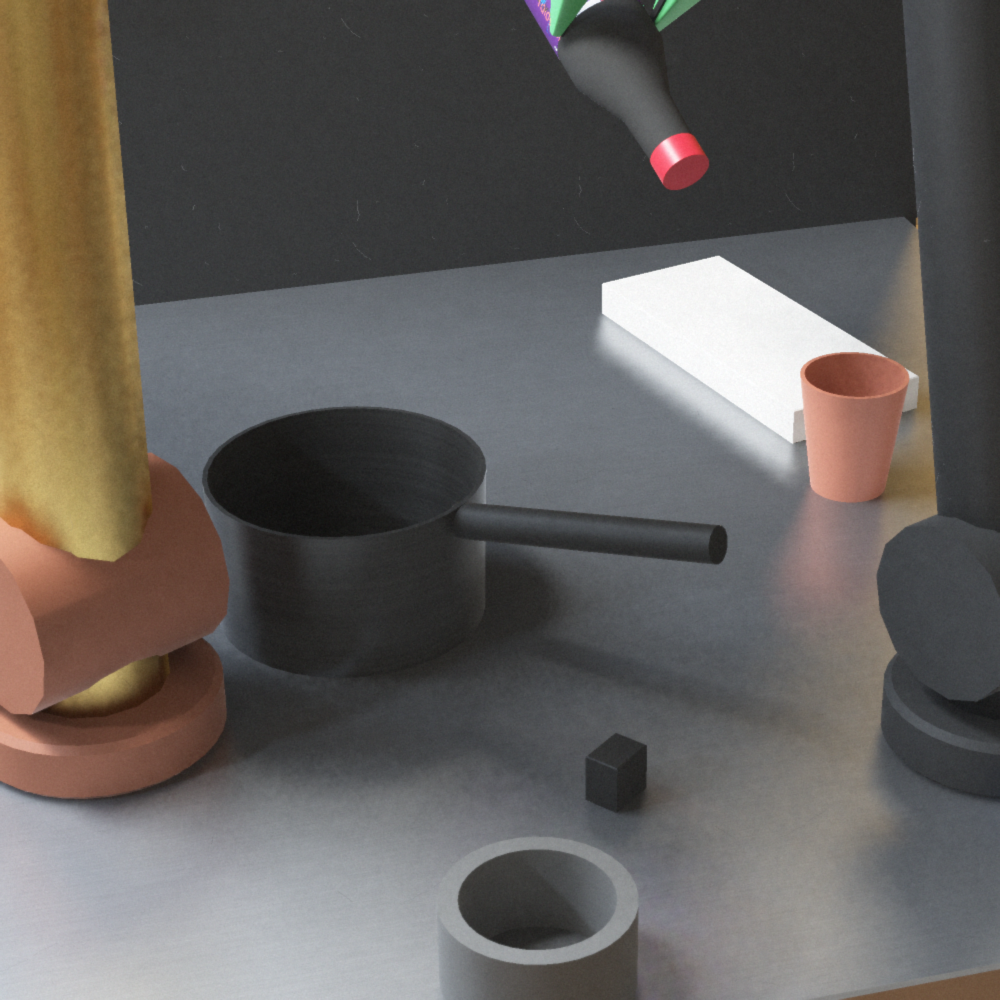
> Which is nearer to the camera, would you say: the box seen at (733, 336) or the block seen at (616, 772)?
The block.
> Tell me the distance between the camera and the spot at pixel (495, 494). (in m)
1.55m.
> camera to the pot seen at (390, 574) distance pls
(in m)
1.33m.
